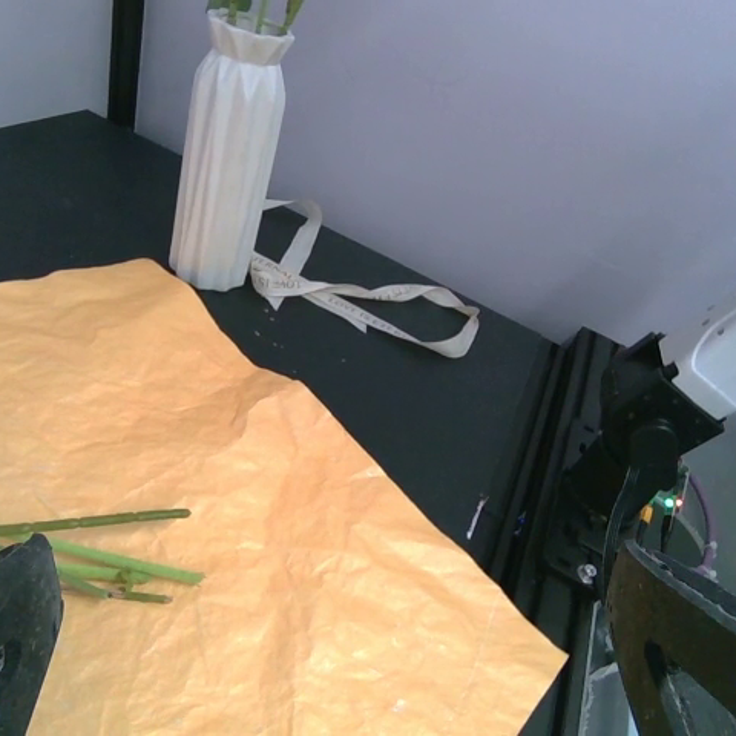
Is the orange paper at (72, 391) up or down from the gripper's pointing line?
Down.
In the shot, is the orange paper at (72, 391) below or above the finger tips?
Above.
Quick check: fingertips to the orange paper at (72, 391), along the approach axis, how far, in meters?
0.328 m.
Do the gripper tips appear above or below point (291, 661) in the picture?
Above.
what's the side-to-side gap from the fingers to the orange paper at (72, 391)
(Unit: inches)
7.9 in to the left.
